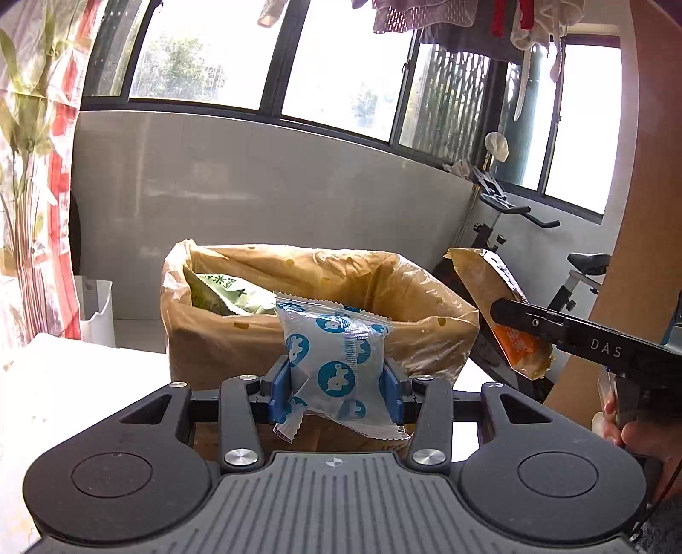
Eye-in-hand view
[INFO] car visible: Nope.
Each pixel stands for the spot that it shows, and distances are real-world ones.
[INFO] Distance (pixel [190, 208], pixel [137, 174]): 0.298 m.
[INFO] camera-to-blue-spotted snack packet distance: 0.131 m.
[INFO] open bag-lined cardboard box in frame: Yep.
